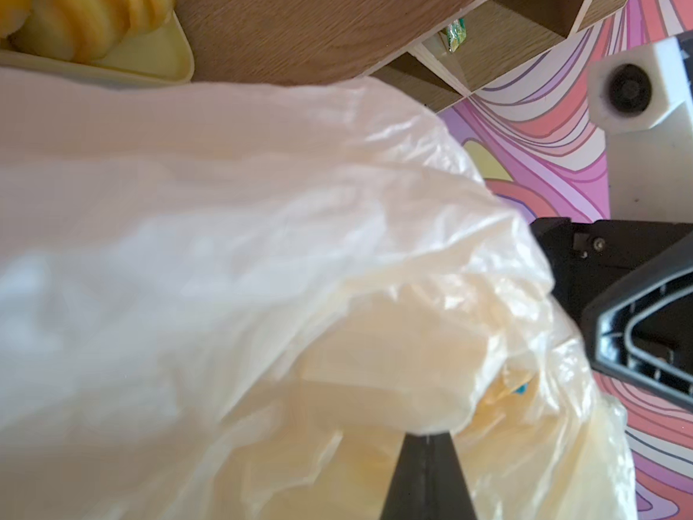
farther of the surface at (683, 440) and the surface at (628, 484) ... the surface at (683, 440)
depth reading for the surface at (658, 259) ... 12 centimetres
lens-to-surface at (457, 78) distance ... 43 centimetres
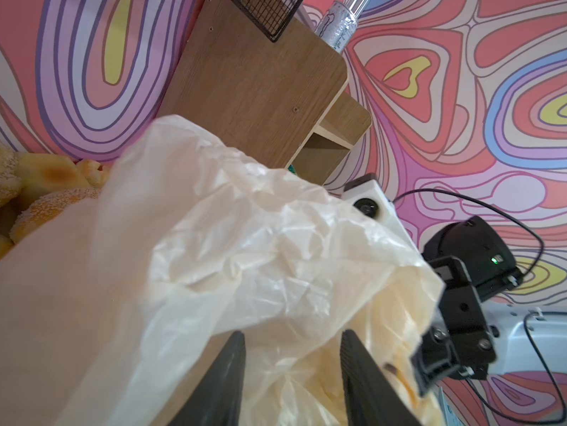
farther of the surface at (545, 31) and the surface at (21, 198) ... the surface at (545, 31)
depth reading for the surface at (239, 21) ... 36 centimetres
lens-to-surface at (60, 76) distance ... 34 centimetres
